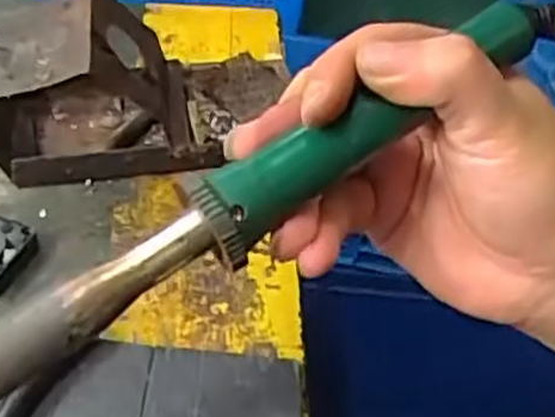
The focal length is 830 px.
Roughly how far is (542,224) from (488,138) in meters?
0.034

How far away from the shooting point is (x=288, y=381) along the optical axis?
0.352m

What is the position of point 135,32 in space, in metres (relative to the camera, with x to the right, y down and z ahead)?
(-0.073, -0.090, 0.422)

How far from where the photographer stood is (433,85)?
0.248m

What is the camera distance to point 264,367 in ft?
1.163

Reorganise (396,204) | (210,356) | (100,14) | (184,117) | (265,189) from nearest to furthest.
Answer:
1. (265,189)
2. (396,204)
3. (210,356)
4. (100,14)
5. (184,117)

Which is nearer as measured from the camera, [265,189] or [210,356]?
[265,189]

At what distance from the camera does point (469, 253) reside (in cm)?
29.4

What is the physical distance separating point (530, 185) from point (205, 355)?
163 millimetres

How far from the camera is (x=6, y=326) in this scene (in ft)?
0.760

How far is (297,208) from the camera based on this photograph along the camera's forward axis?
0.258 meters

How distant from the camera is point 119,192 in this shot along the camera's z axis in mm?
430

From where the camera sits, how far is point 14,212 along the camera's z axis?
405mm

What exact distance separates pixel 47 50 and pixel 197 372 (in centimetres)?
16.9

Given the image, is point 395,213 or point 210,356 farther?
point 210,356

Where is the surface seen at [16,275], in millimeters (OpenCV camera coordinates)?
(-120, 31, 377)

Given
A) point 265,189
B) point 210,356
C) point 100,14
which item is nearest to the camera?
point 265,189

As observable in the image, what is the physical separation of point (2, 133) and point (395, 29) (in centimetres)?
28.0

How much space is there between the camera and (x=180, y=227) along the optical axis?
0.248 metres

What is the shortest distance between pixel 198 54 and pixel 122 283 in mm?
311

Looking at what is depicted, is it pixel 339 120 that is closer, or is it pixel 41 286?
pixel 339 120

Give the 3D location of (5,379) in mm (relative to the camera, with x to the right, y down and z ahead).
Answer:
(-77, 48, 232)

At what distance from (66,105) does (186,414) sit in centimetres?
21.0
